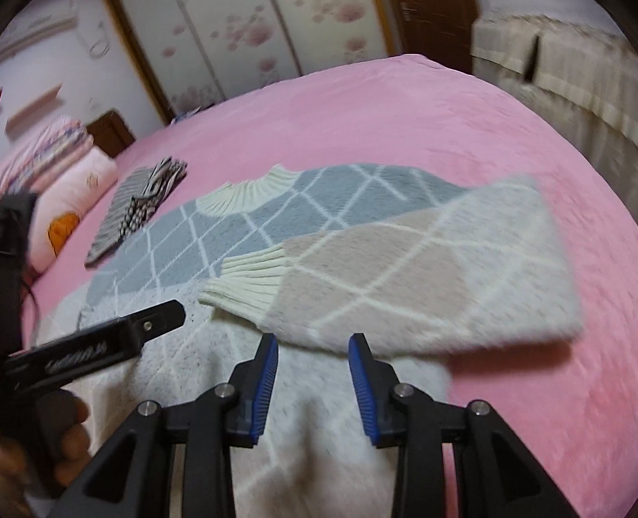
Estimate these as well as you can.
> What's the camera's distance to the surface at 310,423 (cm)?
About 14.1 centimetres.
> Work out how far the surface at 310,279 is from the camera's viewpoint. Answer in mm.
About 214 millimetres.
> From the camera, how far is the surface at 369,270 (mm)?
About 203 millimetres.
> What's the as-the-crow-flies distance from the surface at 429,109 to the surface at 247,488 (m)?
About 0.572 metres.
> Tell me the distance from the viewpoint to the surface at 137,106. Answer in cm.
About 162.9 centimetres.
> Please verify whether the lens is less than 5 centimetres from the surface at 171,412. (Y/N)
N.
